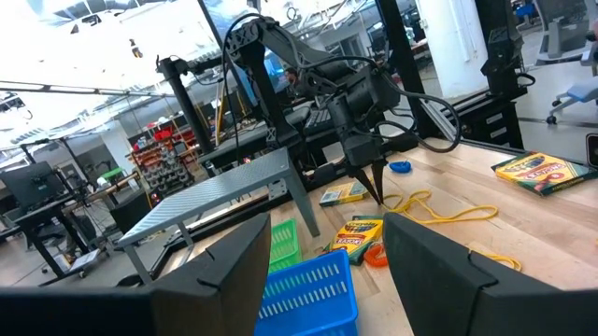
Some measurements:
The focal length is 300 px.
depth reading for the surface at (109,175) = 4.26 m
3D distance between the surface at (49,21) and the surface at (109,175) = 2.02 m
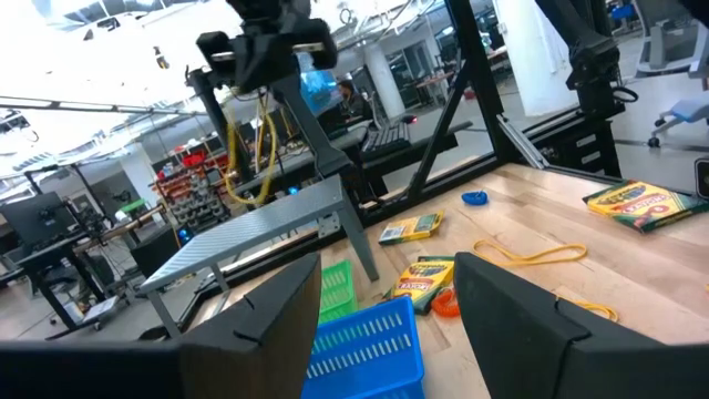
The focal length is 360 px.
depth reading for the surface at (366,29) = 3.90 m
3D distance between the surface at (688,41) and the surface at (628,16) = 1.22 m
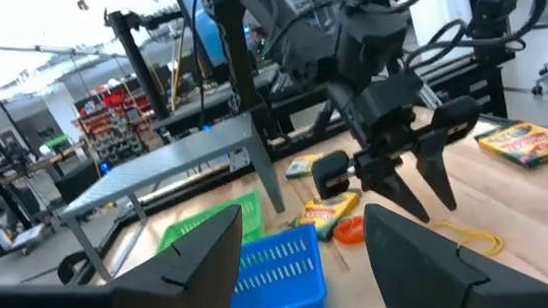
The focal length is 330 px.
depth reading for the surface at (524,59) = 3.07 m
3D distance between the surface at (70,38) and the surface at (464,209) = 4.72 m
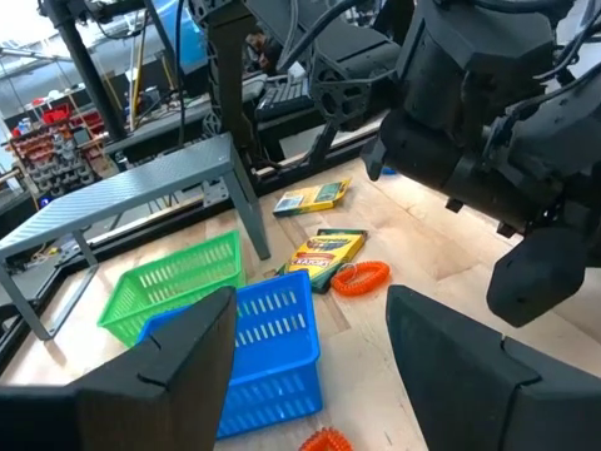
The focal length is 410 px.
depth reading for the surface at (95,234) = 0.79 m
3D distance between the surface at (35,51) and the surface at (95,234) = 4.07 m
